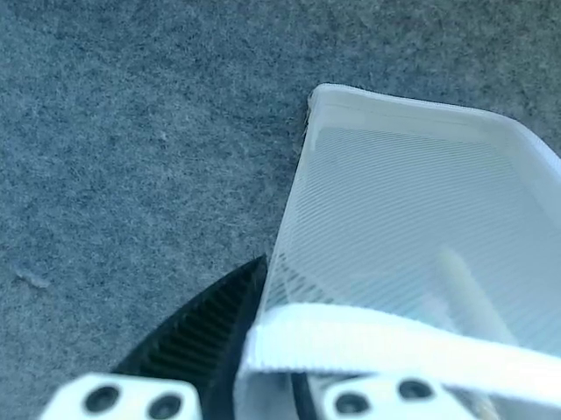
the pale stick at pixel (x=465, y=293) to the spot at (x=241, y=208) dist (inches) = 5.5
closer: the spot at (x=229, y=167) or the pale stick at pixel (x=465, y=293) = pale stick at pixel (x=465, y=293)
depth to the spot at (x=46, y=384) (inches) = 10.3
